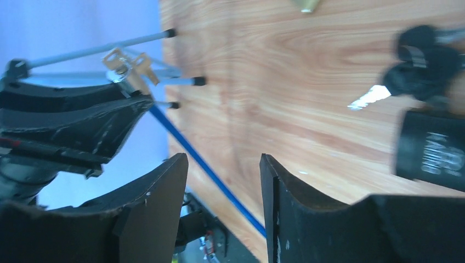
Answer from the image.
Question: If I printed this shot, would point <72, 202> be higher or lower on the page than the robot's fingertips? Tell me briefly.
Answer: In the shot, point <72, 202> appears lower than the robot's fingertips.

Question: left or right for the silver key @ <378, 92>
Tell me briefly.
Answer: From what I can see, right.

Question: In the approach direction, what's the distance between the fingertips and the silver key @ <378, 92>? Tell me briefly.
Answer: Around 8.5 cm forward.

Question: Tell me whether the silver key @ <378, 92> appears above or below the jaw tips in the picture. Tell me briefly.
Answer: The silver key @ <378, 92> appears above the jaw tips in the picture.

